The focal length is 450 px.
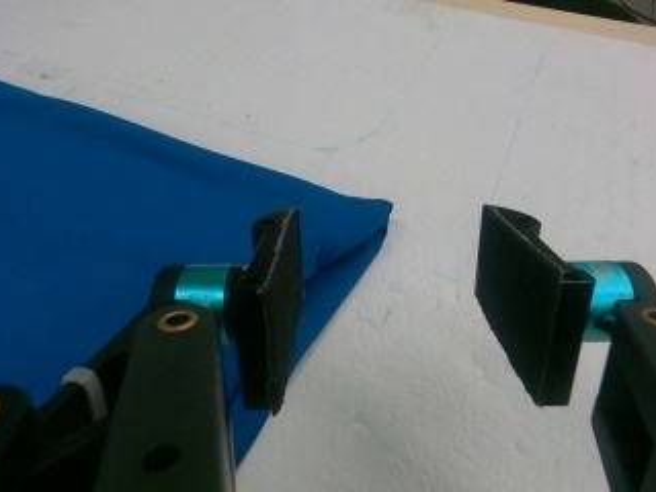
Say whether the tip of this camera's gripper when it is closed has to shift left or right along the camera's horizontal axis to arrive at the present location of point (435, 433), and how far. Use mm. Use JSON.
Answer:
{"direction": "right", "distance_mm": 22}

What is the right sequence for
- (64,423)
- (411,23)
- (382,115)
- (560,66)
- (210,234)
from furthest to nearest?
(411,23) → (560,66) → (382,115) → (210,234) → (64,423)

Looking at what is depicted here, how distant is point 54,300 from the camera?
0.610 ft

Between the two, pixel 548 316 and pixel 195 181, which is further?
pixel 195 181

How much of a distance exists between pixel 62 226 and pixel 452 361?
18.4 cm

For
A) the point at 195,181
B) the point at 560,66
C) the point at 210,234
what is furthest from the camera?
the point at 560,66

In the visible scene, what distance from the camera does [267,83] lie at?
0.289 m

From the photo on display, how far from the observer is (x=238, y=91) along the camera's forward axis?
285mm

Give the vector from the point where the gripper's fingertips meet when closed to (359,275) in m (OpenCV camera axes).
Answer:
(0.000, 0.006, 0.076)

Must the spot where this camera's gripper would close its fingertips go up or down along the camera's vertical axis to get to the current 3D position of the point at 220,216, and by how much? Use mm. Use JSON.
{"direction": "up", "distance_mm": 20}

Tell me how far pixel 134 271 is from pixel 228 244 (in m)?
0.041

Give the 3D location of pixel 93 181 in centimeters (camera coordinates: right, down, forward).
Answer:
(-11.7, -3.2, 22.8)

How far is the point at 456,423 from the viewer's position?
0.148 meters

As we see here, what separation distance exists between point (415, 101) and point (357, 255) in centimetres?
12.5

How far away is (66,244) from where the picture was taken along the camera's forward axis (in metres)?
0.204

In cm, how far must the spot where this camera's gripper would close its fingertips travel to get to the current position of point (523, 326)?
3.7

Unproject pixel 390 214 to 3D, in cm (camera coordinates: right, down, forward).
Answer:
(2.9, -1.5, 20.8)

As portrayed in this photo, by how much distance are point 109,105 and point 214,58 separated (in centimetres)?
7.8

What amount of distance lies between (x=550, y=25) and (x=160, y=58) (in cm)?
28.6

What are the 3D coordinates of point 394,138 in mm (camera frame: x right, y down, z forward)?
(37, -60, 247)

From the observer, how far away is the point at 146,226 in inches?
8.14

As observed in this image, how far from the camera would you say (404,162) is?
233 mm

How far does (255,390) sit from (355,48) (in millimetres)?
286

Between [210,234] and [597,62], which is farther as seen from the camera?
[597,62]

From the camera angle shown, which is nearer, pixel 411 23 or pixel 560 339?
pixel 560 339

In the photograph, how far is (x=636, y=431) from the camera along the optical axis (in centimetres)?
6.5

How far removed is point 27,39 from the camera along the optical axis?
0.343 m
